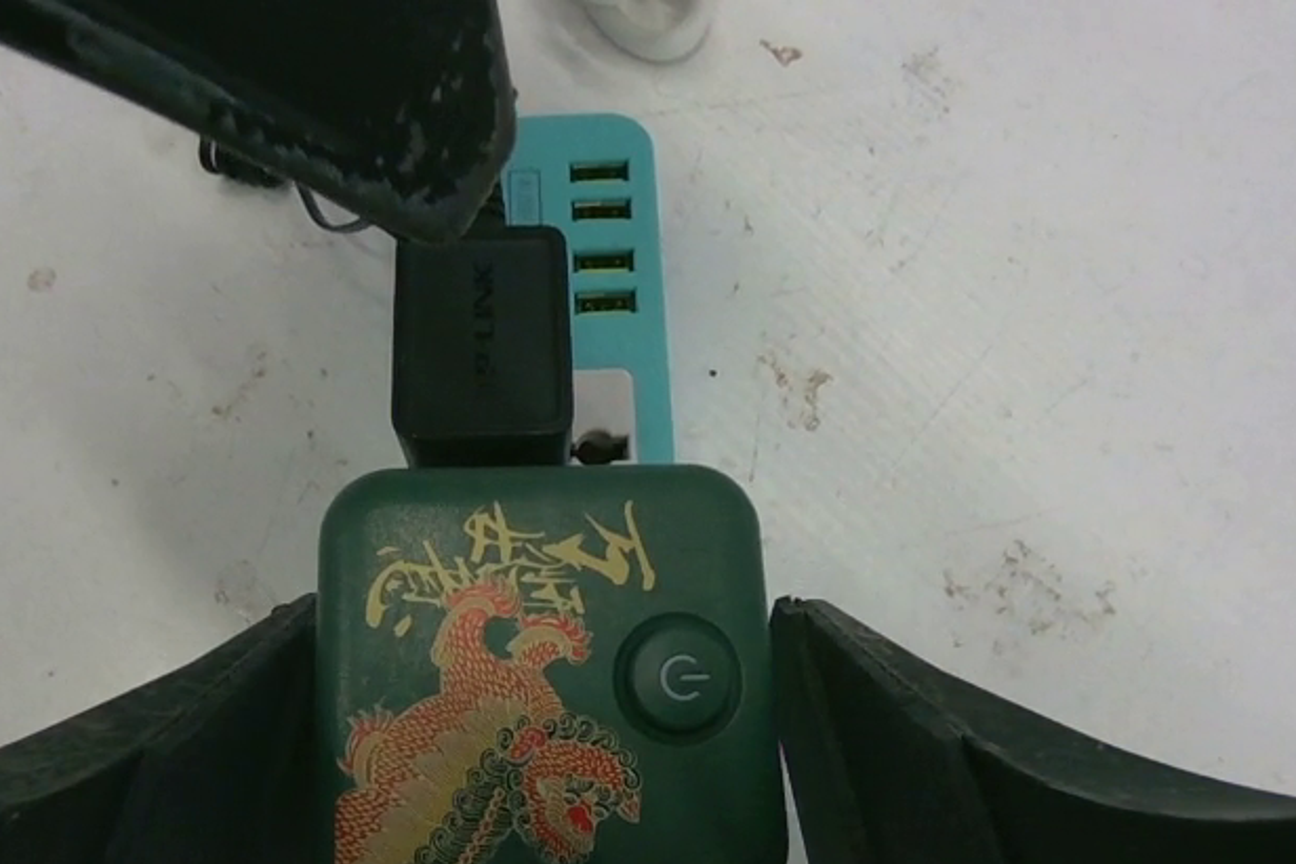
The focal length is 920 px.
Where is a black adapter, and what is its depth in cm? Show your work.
Location: (484, 345)
Edges: (394, 340), (571, 340)
Size in pixels = 571 - 394 = 177 px
Physical size ~ 2.6 cm
Distance from the camera = focal length * physical size / size in pixels = 920 * 2.6 / 177 = 13.5 cm
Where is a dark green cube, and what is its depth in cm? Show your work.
Location: (552, 789)
Edges: (317, 706), (773, 697)
Size in pixels = sqrt((773 - 317)**2 + (706 - 697)**2) = 456 px
Physical size ~ 5.4 cm
Distance from the camera = focal length * physical size / size in pixels = 920 * 5.4 / 456 = 10.9 cm
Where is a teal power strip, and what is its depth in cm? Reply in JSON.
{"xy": [577, 183], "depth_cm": 19.6}
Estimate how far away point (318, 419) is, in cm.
21.5
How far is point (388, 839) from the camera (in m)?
0.103
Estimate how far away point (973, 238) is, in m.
0.225
